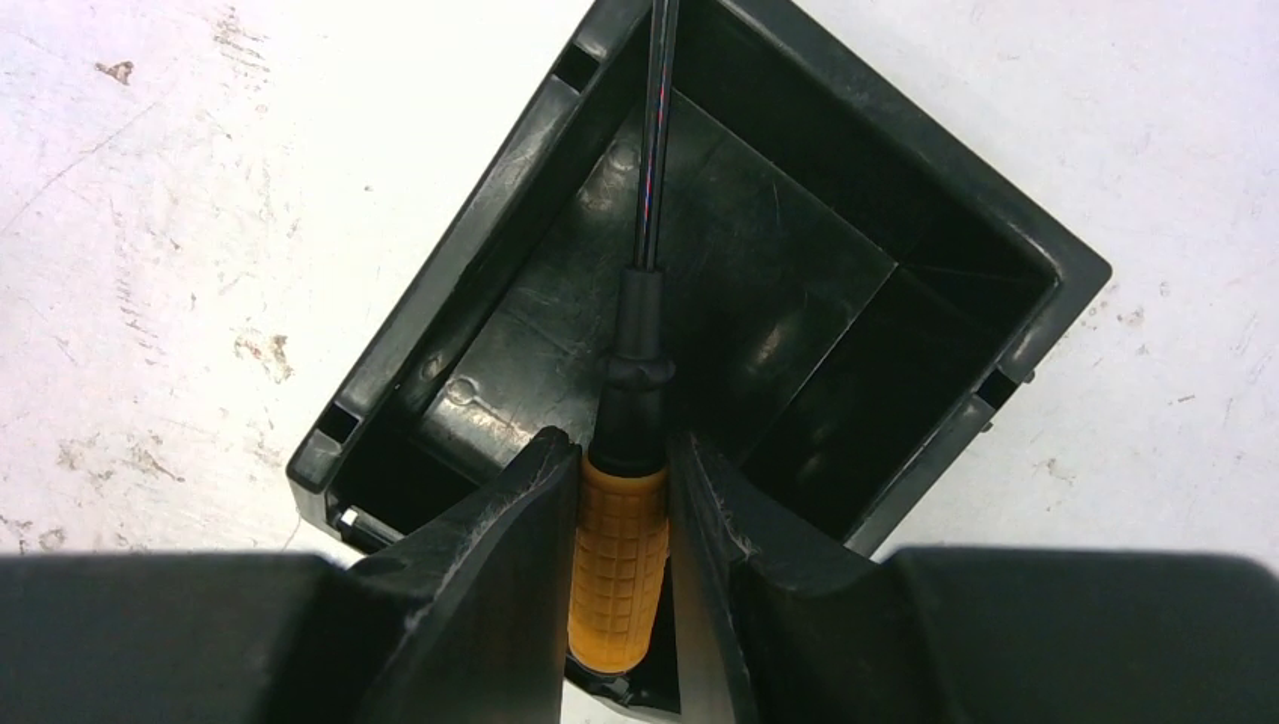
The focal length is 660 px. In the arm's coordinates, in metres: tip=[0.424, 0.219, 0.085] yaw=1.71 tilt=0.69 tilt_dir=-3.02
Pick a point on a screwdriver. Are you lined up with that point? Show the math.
Screwdriver: pixel (623, 534)
Going straight down, the gripper lands at: (621, 441)
Gap right in the image ≈ 0.001 m
Gap up in the image ≈ -0.016 m
Image right, in the arm's axes = (cos(yaw), sin(yaw)) = (cos(1.71), sin(1.71)) = (-0.139, 0.990)
Image up, in the arm's axes = (-sin(yaw), cos(yaw)) = (-0.990, -0.139)
Move = gap right * image right + gap up * image up = 0.001 * (-0.139, 0.990) + (-0.016) * (-0.990, -0.139) = (0.016, 0.003) m
Goal = tip + move = (0.424, 0.219) + (0.016, 0.003) = (0.440, 0.222) m
Distance to move = sqrt(0.016^2 + 0.003^2) = 0.016 m
Lined up (within 0.02 m)? 0.016 < 0.02, so yes
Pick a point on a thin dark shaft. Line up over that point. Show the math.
Thin dark shaft: pixel (650, 234)
Going straight down, the gripper lands at: (621, 441)
Gap right in the image ≈ 0.007 m
Gap up in the image ≈ 0.047 m
Image right, in the arm's axes = (cos(yaw), sin(yaw)) = (cos(1.71), sin(1.71)) = (-0.139, 0.990)
Image up, in the arm's axes = (-sin(yaw), cos(yaw)) = (-0.990, -0.139)
Move = gap right * image right + gap up * image up = 0.007 * (-0.139, 0.990) + 0.047 * (-0.990, -0.139) = (-0.048, 0.000) m
Goal = tip + move = (0.424, 0.219) + (-0.048, 0.000) = (0.376, 0.219) m
Distance to move = sqrt((-0.048)^2 + 0.000^2) = 0.048 m
Lined up to begin with (within 0.02 m)? 0.048 >= 0.02, so no
